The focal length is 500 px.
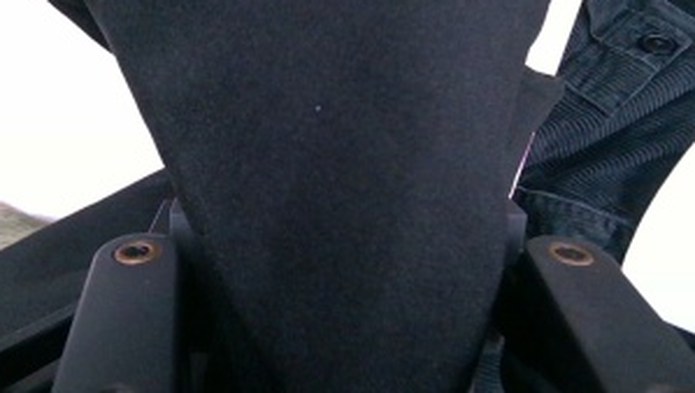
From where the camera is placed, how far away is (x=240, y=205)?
0.243ft

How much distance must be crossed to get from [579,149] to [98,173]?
286mm

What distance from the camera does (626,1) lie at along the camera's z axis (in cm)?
34.7

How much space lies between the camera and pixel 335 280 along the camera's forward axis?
0.07 metres

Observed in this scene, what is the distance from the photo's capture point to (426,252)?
2.95 inches

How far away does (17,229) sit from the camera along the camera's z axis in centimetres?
22.9

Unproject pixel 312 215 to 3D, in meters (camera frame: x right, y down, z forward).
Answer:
(-0.005, 0.003, 0.074)

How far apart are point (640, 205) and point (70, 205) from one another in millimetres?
322

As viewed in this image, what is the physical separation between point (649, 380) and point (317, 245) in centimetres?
4.1

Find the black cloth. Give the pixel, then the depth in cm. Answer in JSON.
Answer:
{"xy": [324, 129], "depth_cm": 7.7}

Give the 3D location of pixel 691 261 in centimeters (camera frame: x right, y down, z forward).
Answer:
(19.8, 3.7, 31.6)

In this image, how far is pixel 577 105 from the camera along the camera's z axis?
0.32 metres

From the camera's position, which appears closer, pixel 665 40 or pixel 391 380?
pixel 391 380

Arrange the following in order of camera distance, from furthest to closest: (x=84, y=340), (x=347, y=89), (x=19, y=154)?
(x=19, y=154), (x=347, y=89), (x=84, y=340)

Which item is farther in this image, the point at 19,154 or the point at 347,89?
the point at 19,154

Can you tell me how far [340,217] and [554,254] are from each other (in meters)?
0.03

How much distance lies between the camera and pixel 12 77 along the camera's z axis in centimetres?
23.4

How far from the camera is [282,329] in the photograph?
71 millimetres
